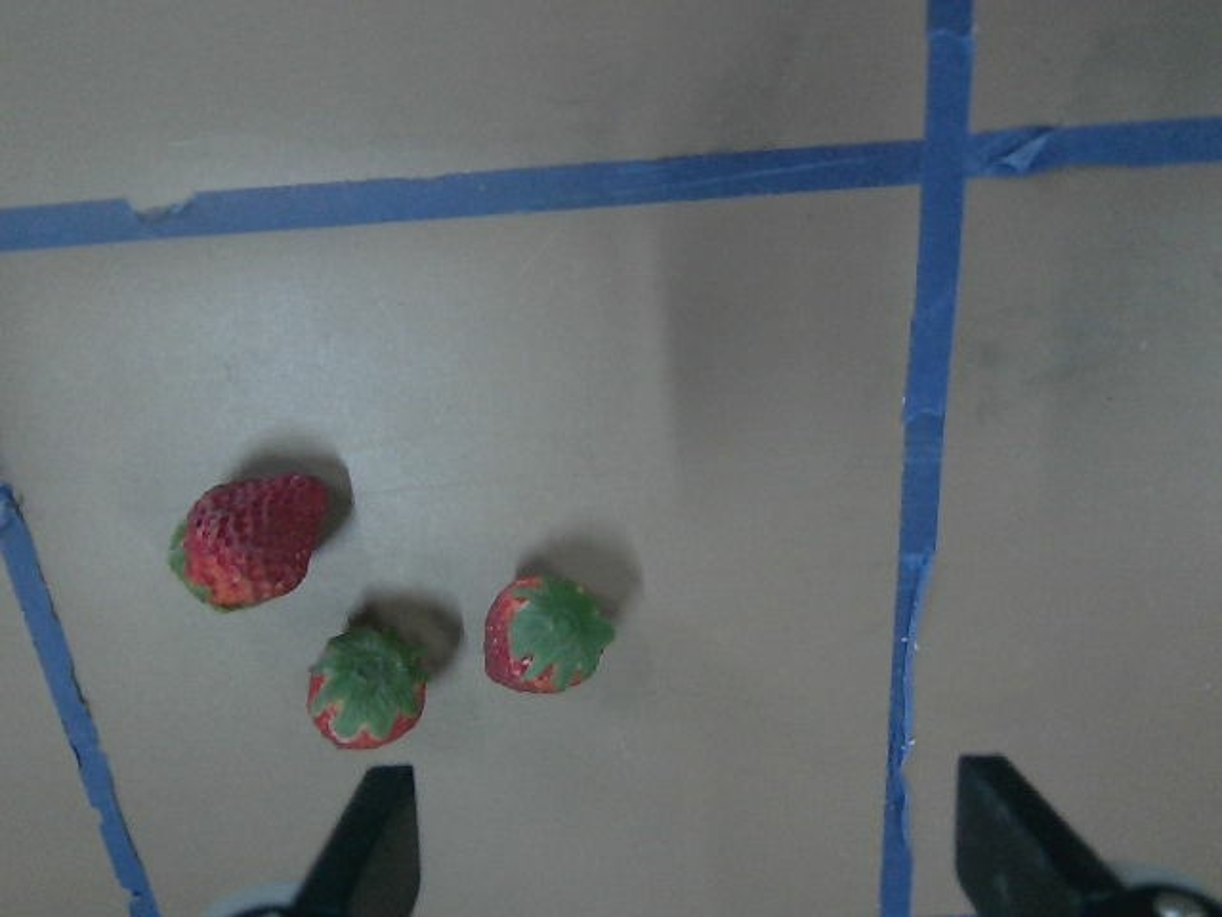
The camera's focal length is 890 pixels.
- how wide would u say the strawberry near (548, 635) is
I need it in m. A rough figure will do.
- about 0.03m
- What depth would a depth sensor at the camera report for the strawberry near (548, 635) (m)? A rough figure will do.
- about 0.21m
